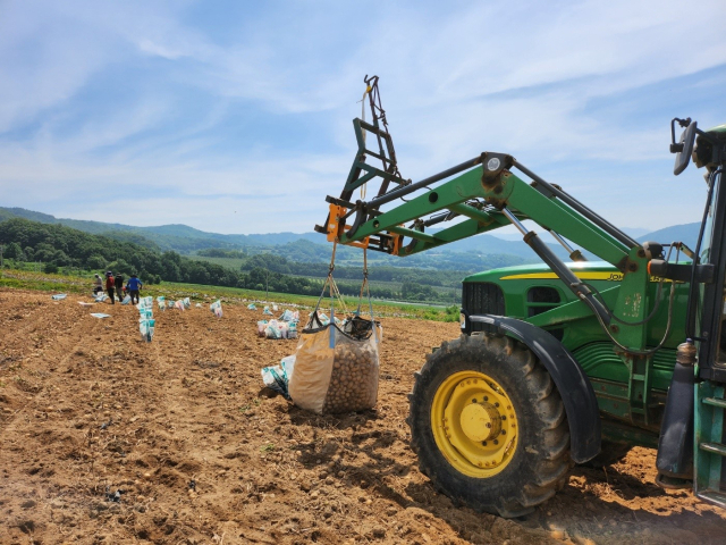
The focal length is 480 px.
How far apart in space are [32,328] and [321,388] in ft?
28.9

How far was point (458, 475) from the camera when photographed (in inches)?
138

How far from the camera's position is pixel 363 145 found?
4.82m

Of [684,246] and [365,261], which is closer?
[684,246]

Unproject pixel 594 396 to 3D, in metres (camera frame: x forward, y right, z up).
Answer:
(3.14, 1.53, -0.82)

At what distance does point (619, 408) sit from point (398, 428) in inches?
91.2

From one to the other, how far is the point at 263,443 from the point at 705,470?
338 centimetres

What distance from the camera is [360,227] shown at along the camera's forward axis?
4586 mm

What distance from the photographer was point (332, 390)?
5.12 m

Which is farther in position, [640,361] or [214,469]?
[214,469]

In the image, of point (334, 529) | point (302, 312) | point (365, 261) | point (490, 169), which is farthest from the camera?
point (302, 312)

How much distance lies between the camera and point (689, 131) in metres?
2.59

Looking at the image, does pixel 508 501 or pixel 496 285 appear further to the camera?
pixel 496 285

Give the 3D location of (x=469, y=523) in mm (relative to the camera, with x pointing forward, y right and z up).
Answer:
(3158, 700, -1659)

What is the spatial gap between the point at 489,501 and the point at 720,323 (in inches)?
71.3

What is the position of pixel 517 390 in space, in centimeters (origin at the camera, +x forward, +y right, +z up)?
(321, 104, -79)

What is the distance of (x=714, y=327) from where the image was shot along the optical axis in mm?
2715

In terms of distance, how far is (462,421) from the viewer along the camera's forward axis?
3.59 meters

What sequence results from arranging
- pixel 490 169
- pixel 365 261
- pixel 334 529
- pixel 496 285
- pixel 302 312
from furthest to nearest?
pixel 302 312, pixel 365 261, pixel 496 285, pixel 490 169, pixel 334 529

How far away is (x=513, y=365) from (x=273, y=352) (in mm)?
6550

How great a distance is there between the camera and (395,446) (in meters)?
4.53

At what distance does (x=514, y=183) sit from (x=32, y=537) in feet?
12.5

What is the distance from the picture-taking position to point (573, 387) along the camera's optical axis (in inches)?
120
